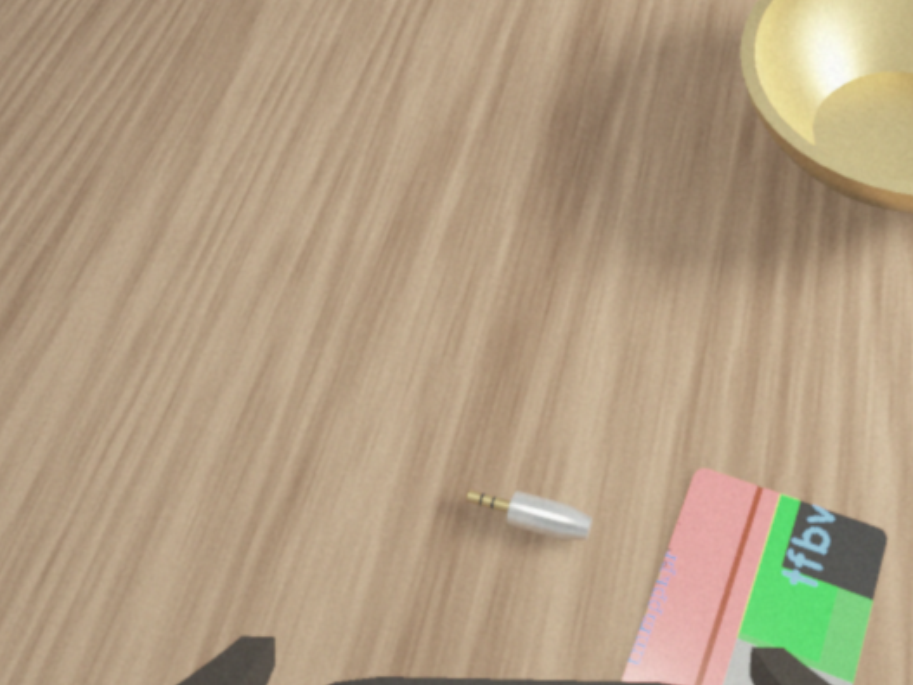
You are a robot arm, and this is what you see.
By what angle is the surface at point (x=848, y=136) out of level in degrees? 0
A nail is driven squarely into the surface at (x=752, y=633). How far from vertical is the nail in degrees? 0
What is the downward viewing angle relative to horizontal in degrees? 58
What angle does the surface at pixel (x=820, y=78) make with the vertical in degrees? 44
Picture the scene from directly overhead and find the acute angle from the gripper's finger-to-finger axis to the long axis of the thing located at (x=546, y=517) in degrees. 17
